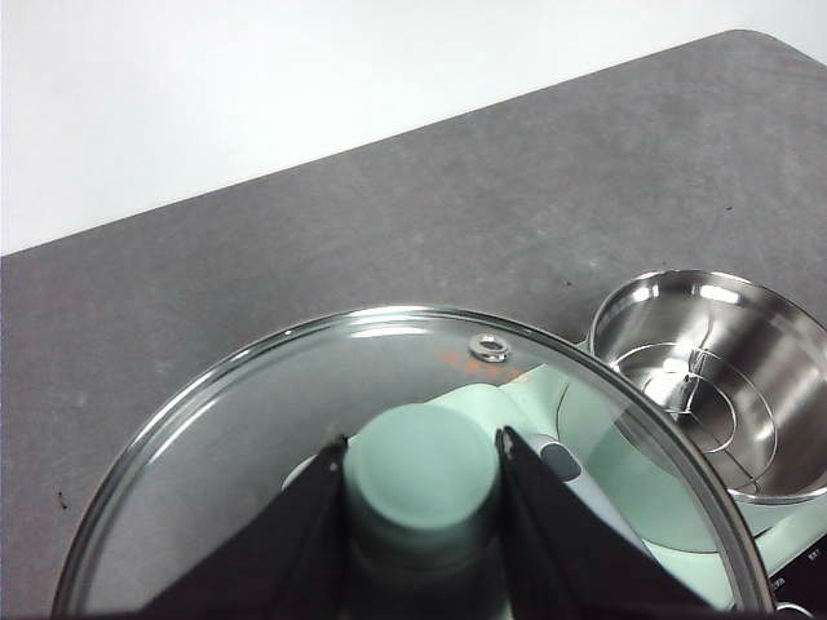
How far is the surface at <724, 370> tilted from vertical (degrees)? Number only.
40
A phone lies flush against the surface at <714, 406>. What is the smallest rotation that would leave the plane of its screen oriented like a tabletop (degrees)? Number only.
29
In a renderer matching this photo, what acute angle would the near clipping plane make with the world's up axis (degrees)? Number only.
52
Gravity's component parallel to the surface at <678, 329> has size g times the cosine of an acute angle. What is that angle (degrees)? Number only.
31
